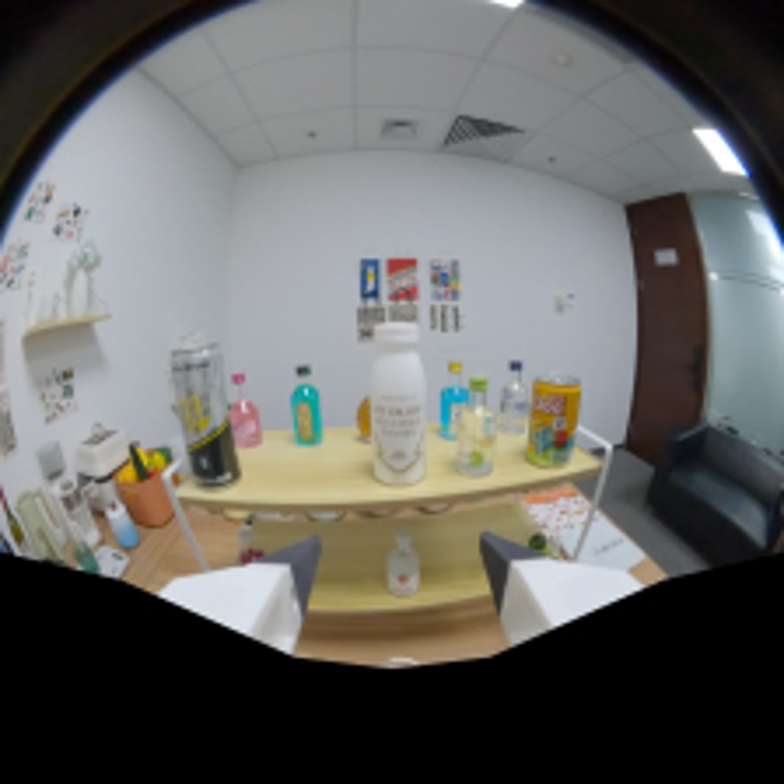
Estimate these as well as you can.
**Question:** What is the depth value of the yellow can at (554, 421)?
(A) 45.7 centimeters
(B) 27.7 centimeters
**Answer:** B

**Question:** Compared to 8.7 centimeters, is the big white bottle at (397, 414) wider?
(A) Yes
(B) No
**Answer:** B

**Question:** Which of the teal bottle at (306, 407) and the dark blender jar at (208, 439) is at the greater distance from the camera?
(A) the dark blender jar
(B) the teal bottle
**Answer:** B

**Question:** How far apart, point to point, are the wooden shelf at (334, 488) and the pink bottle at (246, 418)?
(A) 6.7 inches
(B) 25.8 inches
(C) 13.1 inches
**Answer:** A

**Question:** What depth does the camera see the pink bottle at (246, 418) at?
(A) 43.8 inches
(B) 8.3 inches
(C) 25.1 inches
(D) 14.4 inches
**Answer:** D

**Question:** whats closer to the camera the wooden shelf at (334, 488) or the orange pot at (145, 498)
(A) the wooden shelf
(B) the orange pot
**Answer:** A

